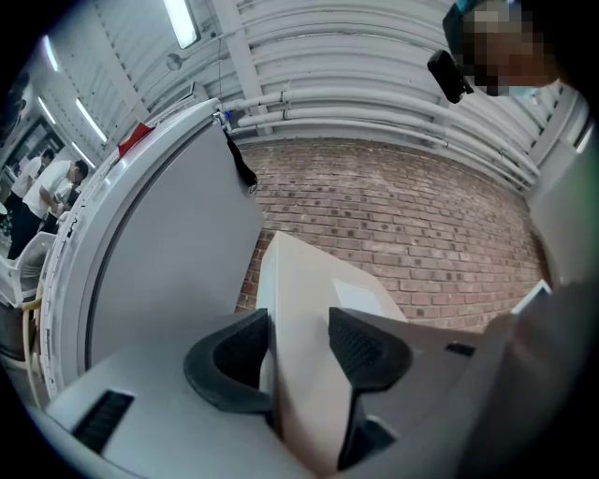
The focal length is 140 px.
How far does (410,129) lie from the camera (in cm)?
86.5

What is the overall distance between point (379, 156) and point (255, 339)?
1.363 meters

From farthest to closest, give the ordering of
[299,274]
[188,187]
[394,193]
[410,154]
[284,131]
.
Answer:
[284,131]
[410,154]
[394,193]
[188,187]
[299,274]

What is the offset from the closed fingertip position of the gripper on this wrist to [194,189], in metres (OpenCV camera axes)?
(-0.264, -0.176, 0.181)

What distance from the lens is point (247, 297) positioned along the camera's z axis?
622 mm

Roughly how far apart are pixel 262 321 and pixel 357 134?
1.633 meters

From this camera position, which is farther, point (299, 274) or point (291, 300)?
point (299, 274)

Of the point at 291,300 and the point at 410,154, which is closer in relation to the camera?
the point at 291,300

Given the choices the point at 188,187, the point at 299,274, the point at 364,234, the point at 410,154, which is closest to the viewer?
the point at 299,274

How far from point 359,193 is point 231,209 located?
28.91 inches

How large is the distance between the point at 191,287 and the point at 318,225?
620mm

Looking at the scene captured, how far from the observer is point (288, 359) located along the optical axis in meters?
0.070

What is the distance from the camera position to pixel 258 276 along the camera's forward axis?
0.664 metres

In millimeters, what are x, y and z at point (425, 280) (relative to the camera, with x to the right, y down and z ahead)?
(610, 198, 534)

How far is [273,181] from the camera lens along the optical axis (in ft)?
3.212

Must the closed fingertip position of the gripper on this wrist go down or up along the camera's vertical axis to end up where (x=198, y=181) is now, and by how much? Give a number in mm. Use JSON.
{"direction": "up", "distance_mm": 201}

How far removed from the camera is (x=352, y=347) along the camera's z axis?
0.064 m

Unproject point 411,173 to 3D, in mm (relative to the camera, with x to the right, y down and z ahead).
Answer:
(858, -503, 855)

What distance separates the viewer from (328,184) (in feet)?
2.903

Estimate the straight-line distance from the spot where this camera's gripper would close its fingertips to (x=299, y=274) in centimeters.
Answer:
2.8

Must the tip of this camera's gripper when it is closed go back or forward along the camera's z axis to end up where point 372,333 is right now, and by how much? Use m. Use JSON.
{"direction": "back", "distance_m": 0.057}

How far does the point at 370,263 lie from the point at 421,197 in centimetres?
62.7

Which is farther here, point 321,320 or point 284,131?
point 284,131

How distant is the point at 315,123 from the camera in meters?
1.063

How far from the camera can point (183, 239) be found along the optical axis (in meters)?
0.283

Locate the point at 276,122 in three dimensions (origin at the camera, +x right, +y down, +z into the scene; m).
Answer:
(-0.209, -1.112, 1.107)

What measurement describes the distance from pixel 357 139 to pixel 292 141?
2.072 feet
